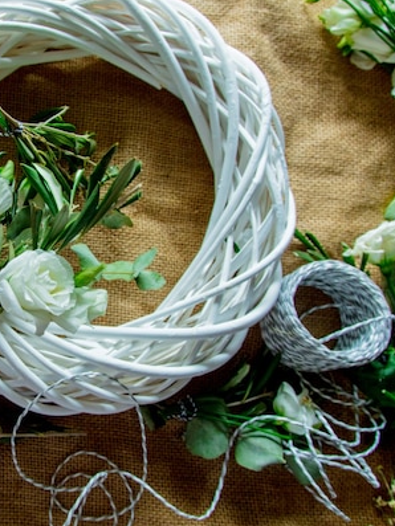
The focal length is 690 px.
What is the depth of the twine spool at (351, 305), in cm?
80.1
